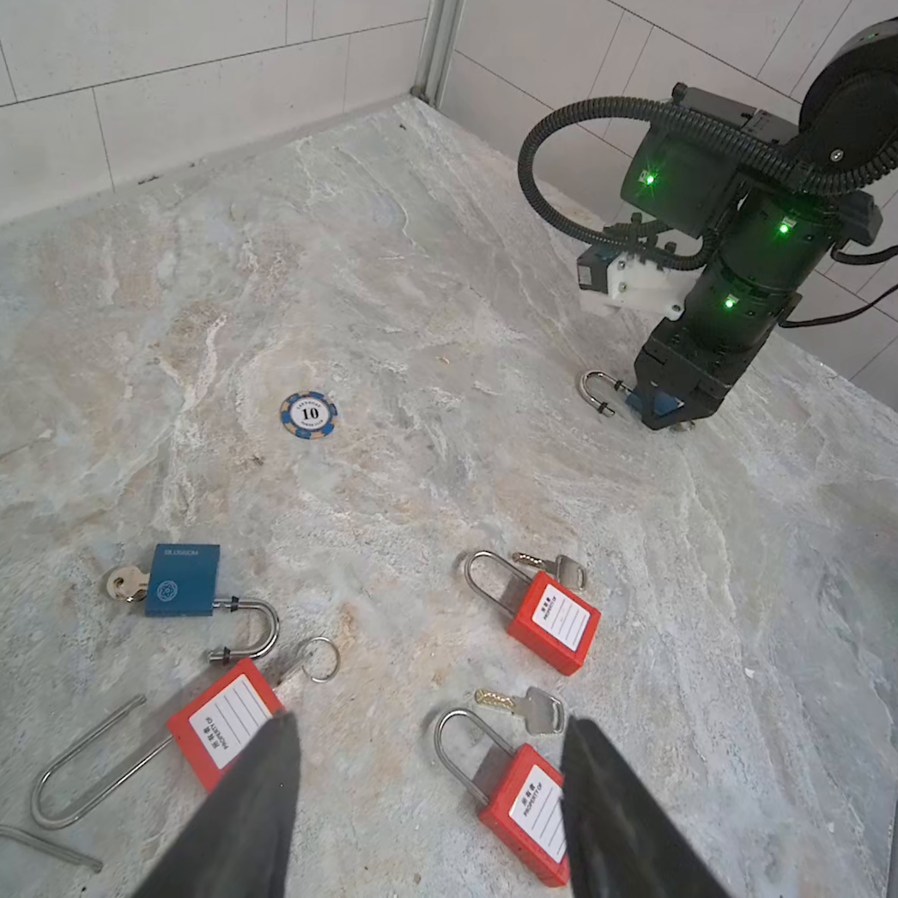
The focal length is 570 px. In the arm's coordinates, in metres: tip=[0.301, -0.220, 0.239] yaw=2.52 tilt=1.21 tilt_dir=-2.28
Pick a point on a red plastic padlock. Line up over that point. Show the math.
Red plastic padlock: at (214, 728)
Spot straight below the gripper: (314, 891)
Offset right in the image ≈ -0.055 m
Offset up in the image ≈ 0.055 m
Image right, in the arm's axes = (cos(yaw), sin(yaw)) = (cos(2.52), sin(2.52)) = (-0.813, 0.582)
Image up, in the arm's axes = (-sin(yaw), cos(yaw)) = (-0.582, -0.813)
Move = offset right · image right + offset up · image up = -0.055 · (-0.813, 0.582) + 0.055 · (-0.582, -0.813) = (0.013, -0.077) m
New position = tip + move = (0.301, -0.220) + (0.013, -0.077) = (0.314, -0.297) m
Length of the move = √(0.013² + (-0.077)²) = 0.078 m
Already lined up (within 0.02 m)? 0.078 ≥ 0.02, so no
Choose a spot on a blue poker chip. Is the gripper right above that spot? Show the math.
Blue poker chip: at (306, 409)
Spot straight below the gripper: (314, 891)
Offset right in the image ≈ -0.039 m
Offset up in the image ≈ 0.257 m
Image right, in the arm's axes = (cos(yaw), sin(yaw)) = (cos(2.52), sin(2.52)) = (-0.813, 0.582)
Image up, in the arm's axes = (-sin(yaw), cos(yaw)) = (-0.582, -0.813)
Move = offset right · image right + offset up · image up = -0.039 · (-0.813, 0.582) + 0.257 · (-0.582, -0.813) = (-0.118, -0.232) m
New position = tip + move = (0.301, -0.220) + (-0.118, -0.232) = (0.183, -0.452) m
Length of the move = √((-0.118)² + (-0.232)²) = 0.260 m
Lined up (within 0.02 m)? 0.260 ≥ 0.02, so no
